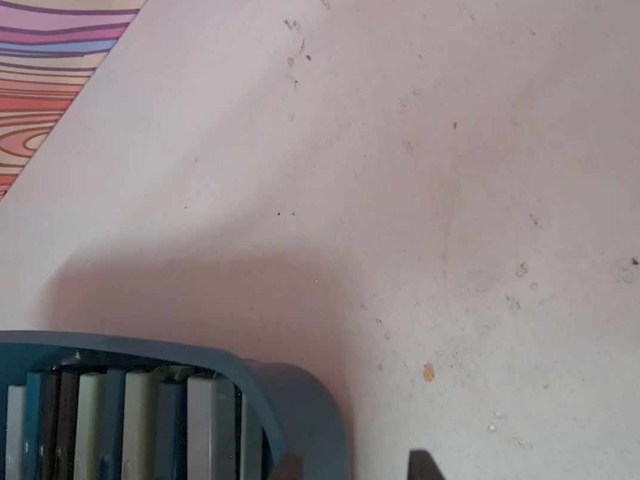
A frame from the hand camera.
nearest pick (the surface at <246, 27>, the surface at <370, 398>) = surface at <370, 398>
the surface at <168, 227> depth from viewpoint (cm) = 32.3
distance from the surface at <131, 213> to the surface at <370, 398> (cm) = 25.7
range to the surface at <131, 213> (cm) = 35.6
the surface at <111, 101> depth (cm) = 40.4
